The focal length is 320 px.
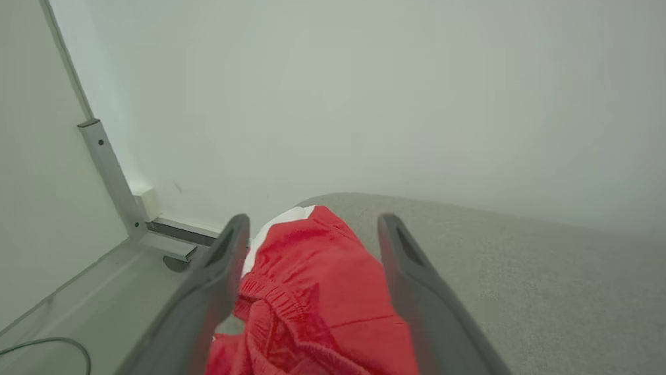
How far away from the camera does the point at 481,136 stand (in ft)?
1.593

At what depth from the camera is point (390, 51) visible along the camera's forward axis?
487 mm

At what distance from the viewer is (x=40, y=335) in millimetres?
639

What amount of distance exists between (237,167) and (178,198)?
0.705 feet

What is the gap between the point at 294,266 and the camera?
266 millimetres

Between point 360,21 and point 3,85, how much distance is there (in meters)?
0.618

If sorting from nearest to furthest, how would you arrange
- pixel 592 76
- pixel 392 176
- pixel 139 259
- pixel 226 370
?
1. pixel 226 370
2. pixel 592 76
3. pixel 392 176
4. pixel 139 259

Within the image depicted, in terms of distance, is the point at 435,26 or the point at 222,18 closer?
the point at 435,26

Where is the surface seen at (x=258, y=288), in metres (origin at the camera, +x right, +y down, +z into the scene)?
(-0.060, 0.082, 0.250)

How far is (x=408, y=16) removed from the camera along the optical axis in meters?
0.464

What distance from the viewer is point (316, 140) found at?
577 millimetres

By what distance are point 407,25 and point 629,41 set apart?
0.259 m

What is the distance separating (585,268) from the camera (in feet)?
1.082

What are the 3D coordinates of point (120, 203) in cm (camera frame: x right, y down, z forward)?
(-51.1, 3.6, 72.9)

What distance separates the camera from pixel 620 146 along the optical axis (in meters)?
0.432

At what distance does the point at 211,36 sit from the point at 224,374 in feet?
1.856

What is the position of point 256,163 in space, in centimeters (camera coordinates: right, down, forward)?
(-15.4, -4.9, 64.1)

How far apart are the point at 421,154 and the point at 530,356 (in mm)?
341

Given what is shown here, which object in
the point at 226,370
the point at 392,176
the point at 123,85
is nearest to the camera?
the point at 226,370

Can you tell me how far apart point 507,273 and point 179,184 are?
686mm

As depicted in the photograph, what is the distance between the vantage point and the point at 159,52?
622 millimetres

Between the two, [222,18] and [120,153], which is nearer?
[222,18]

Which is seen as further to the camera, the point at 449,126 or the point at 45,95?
the point at 45,95
